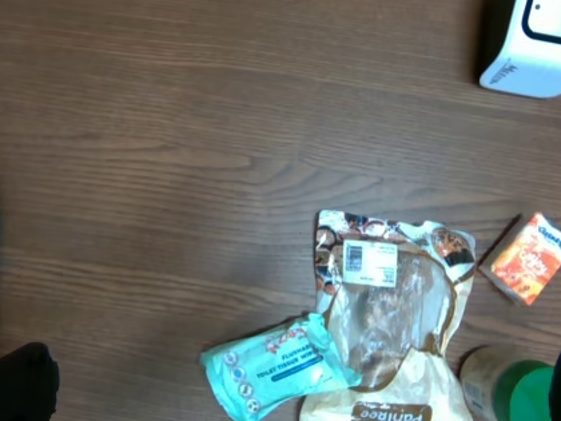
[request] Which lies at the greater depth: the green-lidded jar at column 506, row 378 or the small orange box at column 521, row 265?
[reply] The small orange box
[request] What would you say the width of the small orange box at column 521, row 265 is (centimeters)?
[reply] Around 5.4 centimeters
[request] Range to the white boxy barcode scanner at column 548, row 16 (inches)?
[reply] Around 15.1 inches
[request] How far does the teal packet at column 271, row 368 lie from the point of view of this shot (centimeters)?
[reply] Around 37.4 centimeters
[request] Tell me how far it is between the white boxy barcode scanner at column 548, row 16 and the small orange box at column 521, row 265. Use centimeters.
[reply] Around 22.5 centimeters
